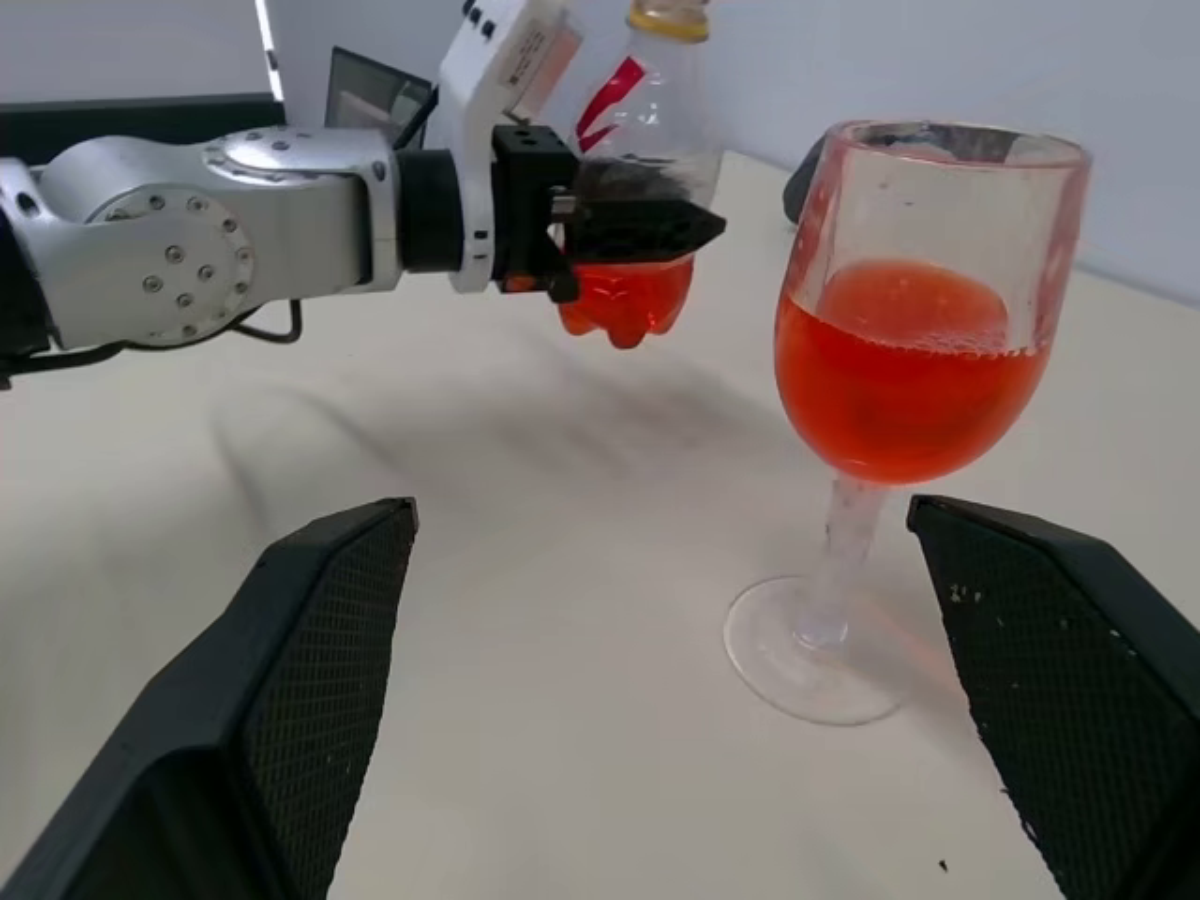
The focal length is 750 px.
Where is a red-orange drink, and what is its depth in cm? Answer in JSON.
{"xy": [902, 385], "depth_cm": 18.2}
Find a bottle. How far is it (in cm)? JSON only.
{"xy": [644, 130], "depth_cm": 28.9}
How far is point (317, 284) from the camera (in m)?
0.284
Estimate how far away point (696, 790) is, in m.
0.231
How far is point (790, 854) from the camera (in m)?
0.215
